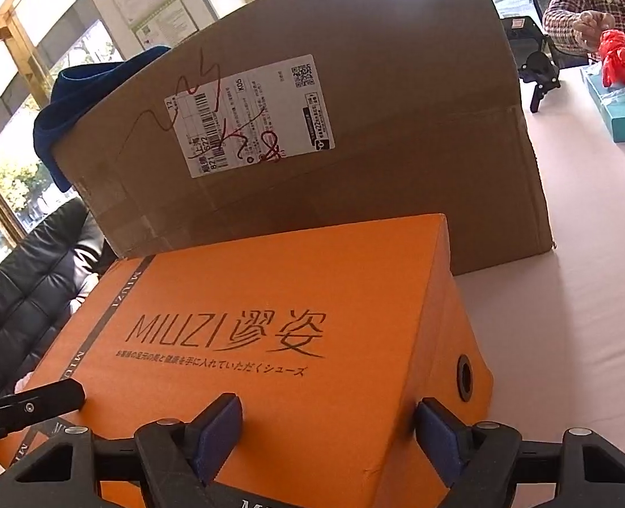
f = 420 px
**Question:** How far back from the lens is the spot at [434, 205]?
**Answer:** 330mm

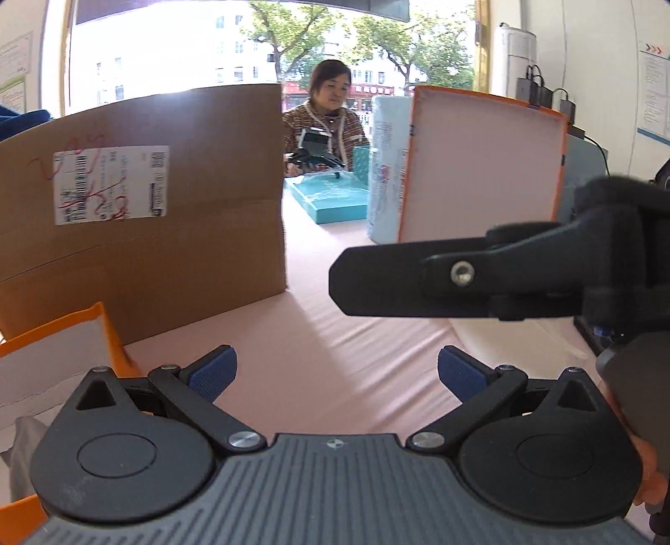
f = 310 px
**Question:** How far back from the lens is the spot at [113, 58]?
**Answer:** 2133mm

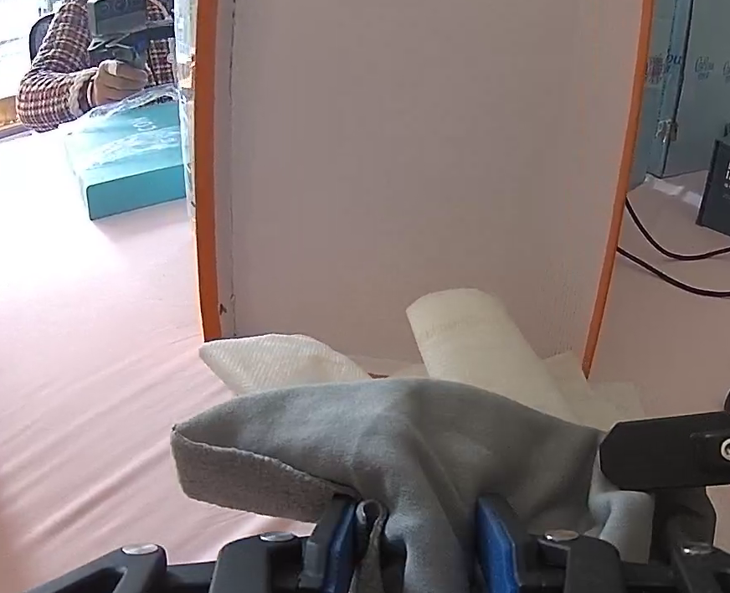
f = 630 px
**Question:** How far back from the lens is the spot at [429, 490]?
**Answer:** 131mm

